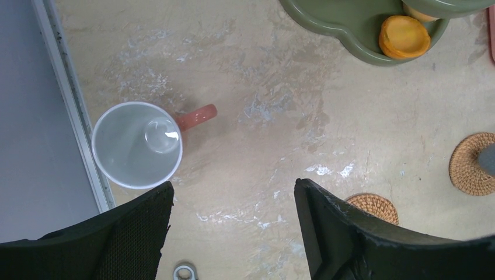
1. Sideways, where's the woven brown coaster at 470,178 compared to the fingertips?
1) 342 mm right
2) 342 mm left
1)
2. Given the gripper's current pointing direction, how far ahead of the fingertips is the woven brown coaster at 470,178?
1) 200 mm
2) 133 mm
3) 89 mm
2)
